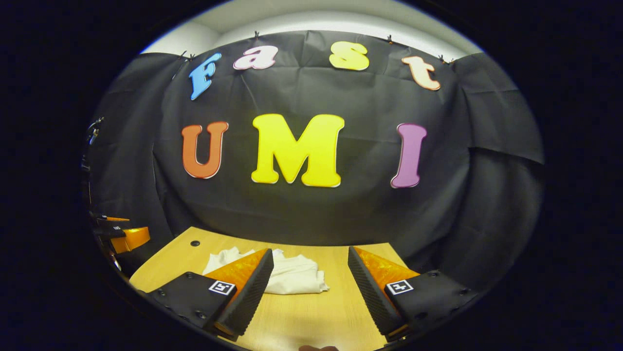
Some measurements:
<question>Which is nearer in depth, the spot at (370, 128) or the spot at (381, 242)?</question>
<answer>The spot at (370, 128) sits closer.</answer>
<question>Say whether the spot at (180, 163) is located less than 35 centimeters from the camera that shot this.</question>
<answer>No</answer>
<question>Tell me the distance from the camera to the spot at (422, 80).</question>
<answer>48.5 centimeters from the camera.</answer>
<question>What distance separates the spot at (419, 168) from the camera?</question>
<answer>About 59.1 centimeters from the camera.</answer>
